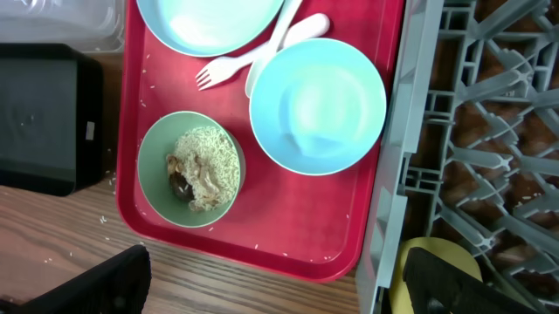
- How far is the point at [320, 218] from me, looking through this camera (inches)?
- 11.9 in.
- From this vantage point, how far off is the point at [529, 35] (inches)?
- Depth: 9.0 in.
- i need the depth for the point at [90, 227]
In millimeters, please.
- Roughly 390 mm.
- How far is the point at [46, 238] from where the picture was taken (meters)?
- The point at [46, 238] sits about 0.414 m away.
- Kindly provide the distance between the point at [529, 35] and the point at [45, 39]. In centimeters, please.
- About 54.9 cm.
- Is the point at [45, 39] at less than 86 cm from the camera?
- yes
